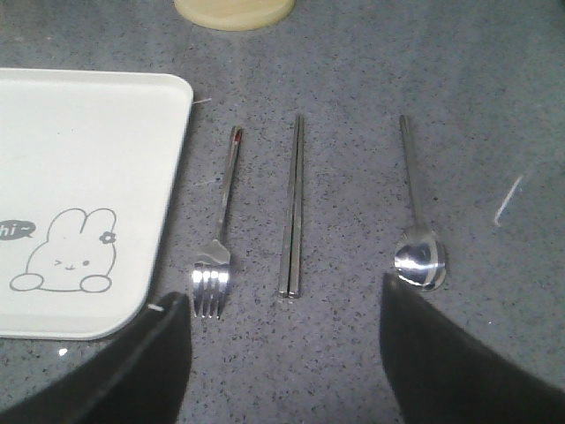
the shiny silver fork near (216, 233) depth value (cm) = 32.8
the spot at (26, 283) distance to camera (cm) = 29.8
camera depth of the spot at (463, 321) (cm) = 28.8
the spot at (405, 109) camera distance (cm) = 42.2
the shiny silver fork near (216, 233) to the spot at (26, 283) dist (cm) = 13.2
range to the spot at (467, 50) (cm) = 48.7
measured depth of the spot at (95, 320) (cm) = 28.3
